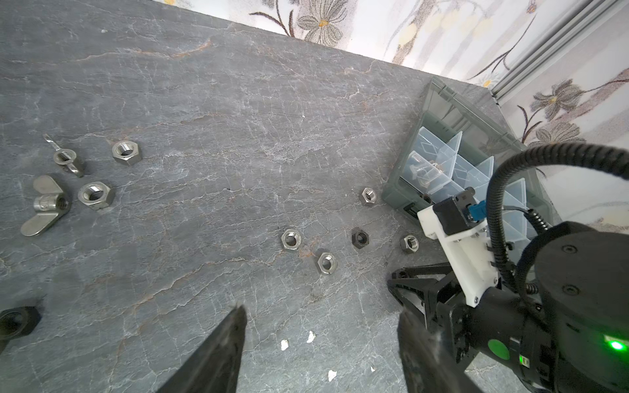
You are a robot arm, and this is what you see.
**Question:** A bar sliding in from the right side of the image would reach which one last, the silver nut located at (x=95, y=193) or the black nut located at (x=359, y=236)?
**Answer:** the silver nut

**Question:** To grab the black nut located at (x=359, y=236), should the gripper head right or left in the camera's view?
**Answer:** right

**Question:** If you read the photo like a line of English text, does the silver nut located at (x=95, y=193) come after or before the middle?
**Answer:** before

